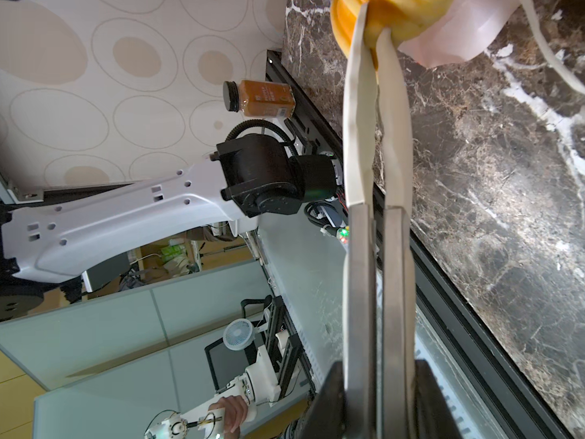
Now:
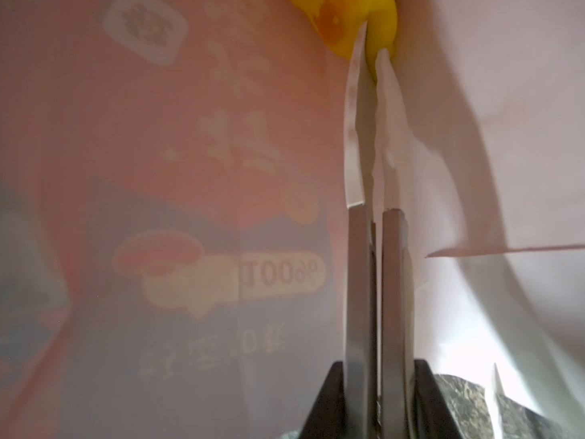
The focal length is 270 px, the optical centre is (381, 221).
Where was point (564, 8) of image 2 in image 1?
out of view
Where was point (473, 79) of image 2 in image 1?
out of view
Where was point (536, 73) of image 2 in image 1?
out of view
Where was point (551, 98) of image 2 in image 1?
out of view
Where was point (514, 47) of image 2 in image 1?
out of view
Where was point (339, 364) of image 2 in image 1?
on the gripper
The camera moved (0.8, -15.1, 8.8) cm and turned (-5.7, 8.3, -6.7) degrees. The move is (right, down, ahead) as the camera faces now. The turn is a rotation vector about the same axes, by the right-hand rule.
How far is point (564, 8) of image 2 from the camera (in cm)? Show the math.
Match in image 1: out of view, so can't triangulate
Estimated depth ~ 9.7 cm
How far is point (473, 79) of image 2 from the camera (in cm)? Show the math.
Match in image 1: out of view, so can't triangulate
Estimated depth ~ 12.3 cm
